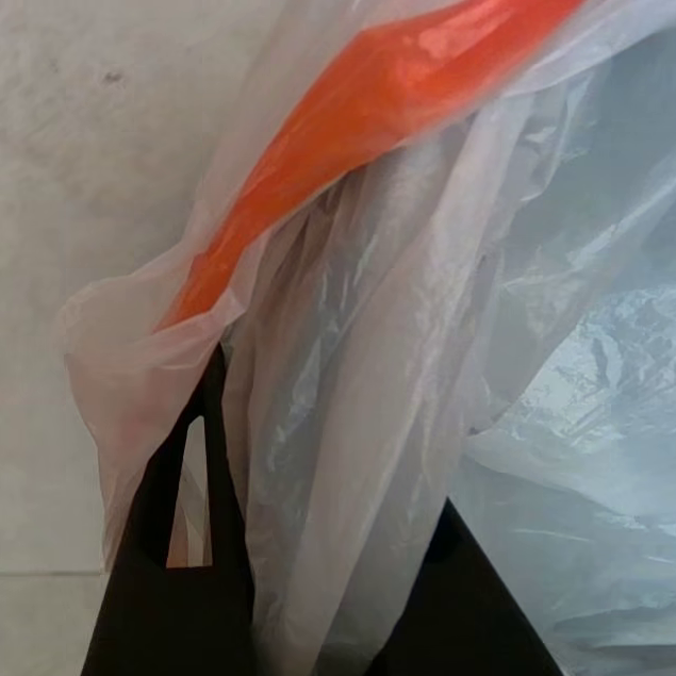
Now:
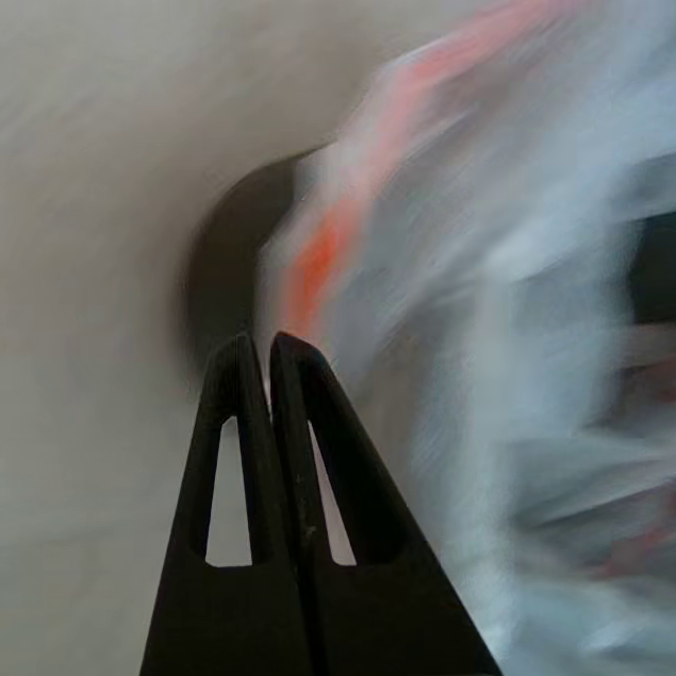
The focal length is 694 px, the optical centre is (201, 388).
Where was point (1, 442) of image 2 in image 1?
[5, 462]
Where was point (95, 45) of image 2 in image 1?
out of view
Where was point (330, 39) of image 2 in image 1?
out of view
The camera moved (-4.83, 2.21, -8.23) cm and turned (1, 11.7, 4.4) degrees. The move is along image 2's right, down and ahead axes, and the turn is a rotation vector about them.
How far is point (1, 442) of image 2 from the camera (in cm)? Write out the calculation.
Match in image 1: (5, 462)
Lens distortion: small
Corrected for the turn = (5, 462) rotated by (-1, -11.7, -4.4) degrees = (-153, 503)
Parallax in x = -153 − 1 = -154 px
Pixels from centre = -153 − 201 = -354 px
Depth = (focal length × move right − pixels from centre × move ahead) ÷ parallax = (694 × (-4.83) − (-354) × (-8.23)) ÷ (-154) = (-3352.02 − 2913.42) ÷ (-154) = -6265.44 ÷ (-154) = 40.7 cm
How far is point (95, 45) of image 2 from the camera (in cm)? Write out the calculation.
Match in image 1: out of view, so can't triangulate
Depth ≈ 38.6 cm
